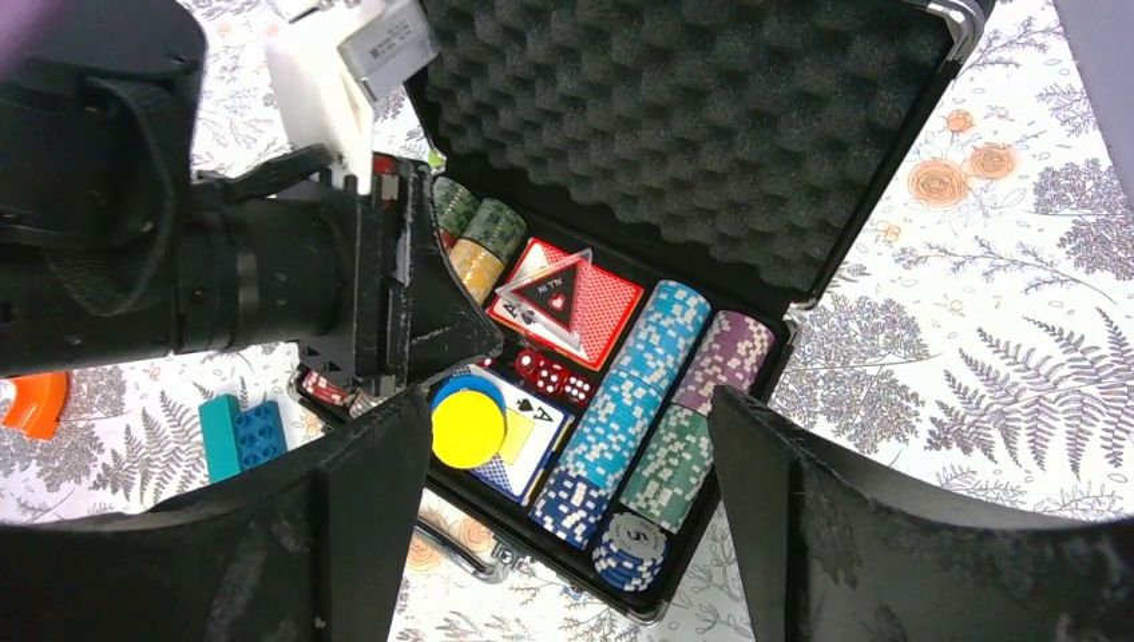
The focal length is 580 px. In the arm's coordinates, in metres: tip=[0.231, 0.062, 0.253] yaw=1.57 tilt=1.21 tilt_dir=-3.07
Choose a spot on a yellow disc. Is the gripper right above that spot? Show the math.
Yellow disc: pixel (470, 431)
Where the gripper would land: (635, 470)
Offset right in the picture ~ -0.104 m
Offset up in the picture ~ 0.026 m
Picture right, in the arm's axes = (cos(yaw), sin(yaw)) = (cos(1.57), sin(1.57)) = (0.001, 1.000)
Picture up, in the arm's axes = (-sin(yaw), cos(yaw)) = (-1.000, 0.001)
Move = offset right * picture right + offset up * picture up = -0.104 * (0.001, 1.000) + 0.026 * (-1.000, 0.001) = (-0.026, -0.104) m
Target = tip + move = (0.231, 0.062) + (-0.026, -0.104) = (0.205, -0.042) m
Length of the move = sqrt((-0.026)**2 + (-0.104)**2) = 0.107 m
Lined up (within 0.02 m)? 0.107 >= 0.02, so no
